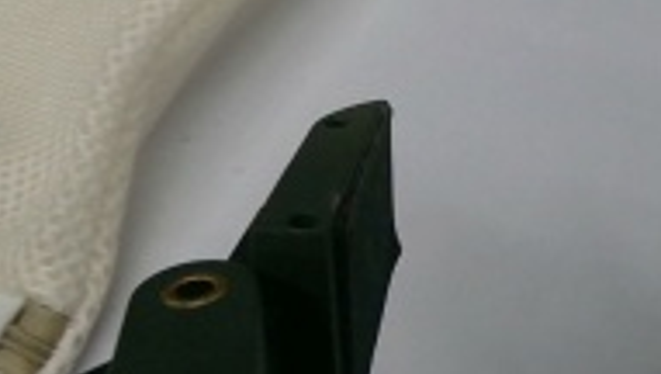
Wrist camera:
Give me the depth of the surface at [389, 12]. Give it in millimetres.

223 mm

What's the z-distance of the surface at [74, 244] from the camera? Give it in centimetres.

19.8 cm

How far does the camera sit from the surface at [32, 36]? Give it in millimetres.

257 mm

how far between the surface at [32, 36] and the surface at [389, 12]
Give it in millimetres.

115 mm

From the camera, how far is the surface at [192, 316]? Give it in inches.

2.7 in

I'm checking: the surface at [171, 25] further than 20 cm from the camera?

yes

